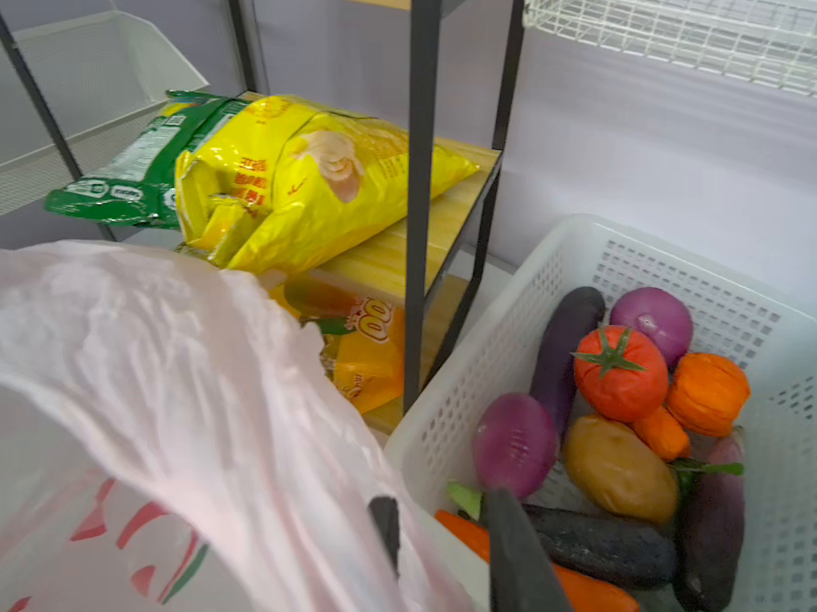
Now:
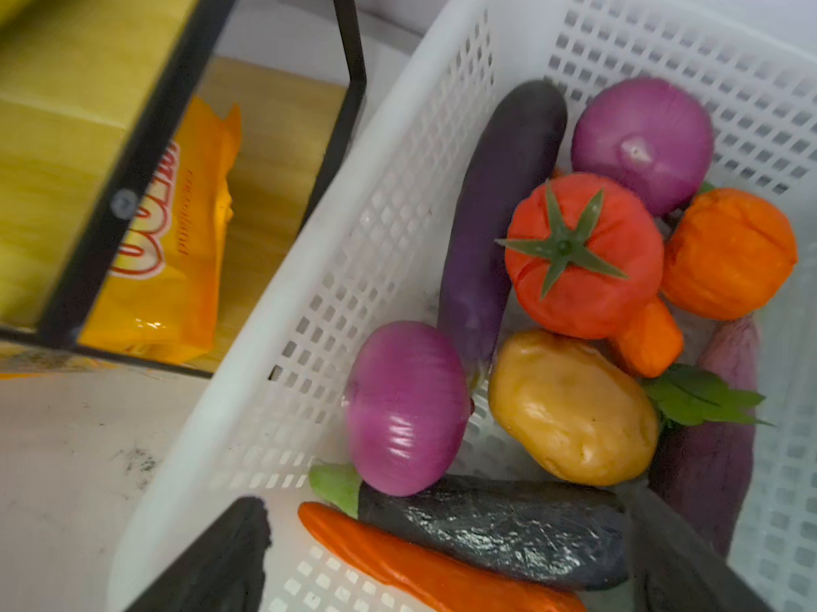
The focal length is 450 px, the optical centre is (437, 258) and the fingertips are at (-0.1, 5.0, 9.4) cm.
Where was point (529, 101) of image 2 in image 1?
[583, 294]
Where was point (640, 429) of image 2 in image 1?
[665, 478]
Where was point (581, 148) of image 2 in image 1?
[615, 320]
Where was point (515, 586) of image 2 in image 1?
[587, 576]
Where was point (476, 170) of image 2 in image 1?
[552, 327]
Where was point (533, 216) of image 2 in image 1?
[591, 342]
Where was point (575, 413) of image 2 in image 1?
[622, 461]
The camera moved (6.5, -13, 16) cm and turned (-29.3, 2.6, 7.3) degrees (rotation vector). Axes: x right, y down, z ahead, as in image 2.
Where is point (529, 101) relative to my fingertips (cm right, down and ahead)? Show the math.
Same point in image 1: (583, 294)
Lens distortion: small, but non-square pixels can throw off triangulation
Estimated depth ≈ 27.3 cm
Right of the camera ≈ 5.6 cm
Down from the camera ≈ -8.9 cm
Offset = (right, down, depth) − fingertips = (5.6, -8.9, 27.3) − (-0.1, 5.0, 9.4) = (5.7, -13.9, 17.9) cm
Would closing now pinch that exact spot? no
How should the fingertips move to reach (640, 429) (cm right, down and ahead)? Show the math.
Same point in image 1: (665, 478)
Lens distortion: small
Without the rotation = (665, 478) rotated by (29.3, -2.6, -7.3) degrees = (631, 206)
Parallax in y = 206 − 429 = -223 px
Pixels from centre = 206 − 258 = -52 px
Depth = (focal length × move down − pixels from centre × move ahead) ÷ parallax = (450 × (-13) − (-52) × 16) ÷ (-223) = (-5850 − (-832)) ÷ (-223) = -5018 ÷ (-223) = 22.5 cm
Right of the camera ≈ 10.1 cm
Down from the camera ≈ 8.0 cm
Offset = (right, down, depth) − fingertips = (10.1, 8.0, 22.5) − (-0.1, 5.0, 9.4) = (10.2, 3.0, 13.1) cm
Would closing now pinch that exact spot? no
